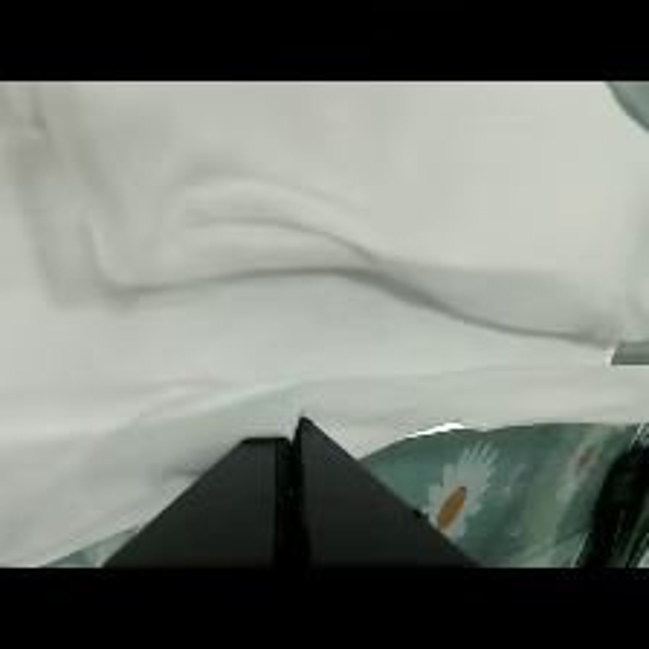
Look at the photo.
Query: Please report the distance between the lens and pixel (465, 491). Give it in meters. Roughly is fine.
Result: 0.55 m
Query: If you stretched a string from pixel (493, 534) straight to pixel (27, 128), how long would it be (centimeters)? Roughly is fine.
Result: 58 cm
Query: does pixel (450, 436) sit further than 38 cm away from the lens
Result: yes
